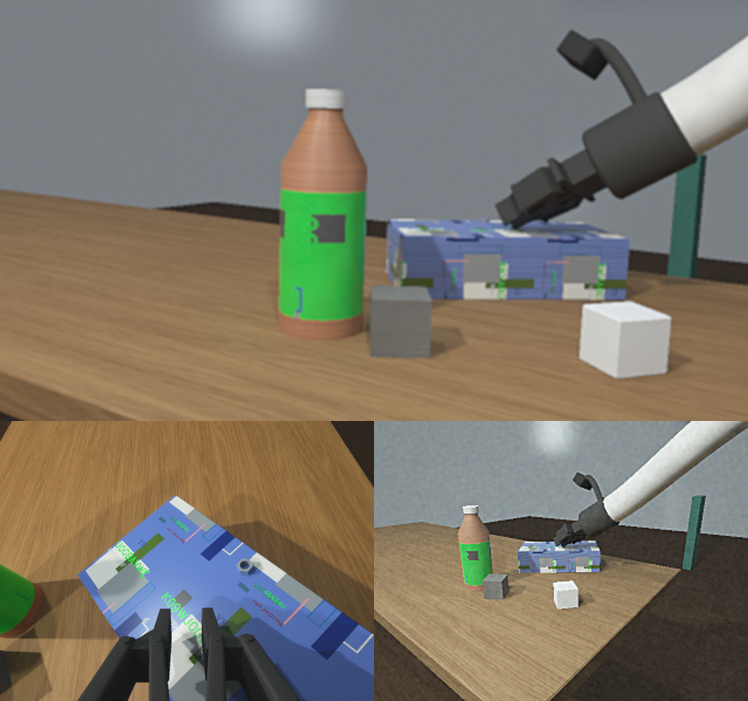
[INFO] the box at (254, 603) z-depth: 160 millimeters.
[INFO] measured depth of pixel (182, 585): 180 millimeters.
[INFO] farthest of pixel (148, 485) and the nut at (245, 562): Pixel (148, 485).
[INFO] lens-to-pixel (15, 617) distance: 248 millimeters.
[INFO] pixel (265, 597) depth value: 160 millimeters.
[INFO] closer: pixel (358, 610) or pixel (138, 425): Pixel (358, 610).
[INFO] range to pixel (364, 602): 198 millimeters.
